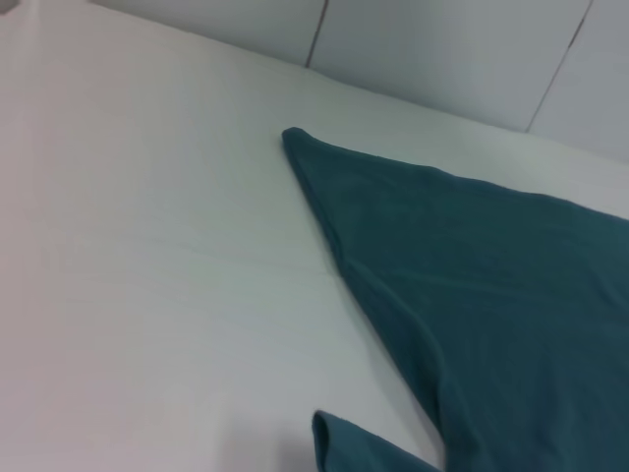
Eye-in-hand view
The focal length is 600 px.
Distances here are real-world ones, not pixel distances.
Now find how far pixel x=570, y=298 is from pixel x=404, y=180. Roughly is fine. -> 20 centimeters.
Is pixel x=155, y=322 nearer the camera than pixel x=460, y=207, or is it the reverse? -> Pixel x=155, y=322.
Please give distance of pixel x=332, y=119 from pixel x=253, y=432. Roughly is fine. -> 52 centimeters.
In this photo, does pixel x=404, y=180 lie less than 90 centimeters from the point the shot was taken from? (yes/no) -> Yes.
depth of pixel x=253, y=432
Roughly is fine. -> 26 centimeters.
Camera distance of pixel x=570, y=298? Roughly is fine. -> 49 centimeters.
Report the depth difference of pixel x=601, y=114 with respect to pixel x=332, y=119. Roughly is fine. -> 29 centimeters.
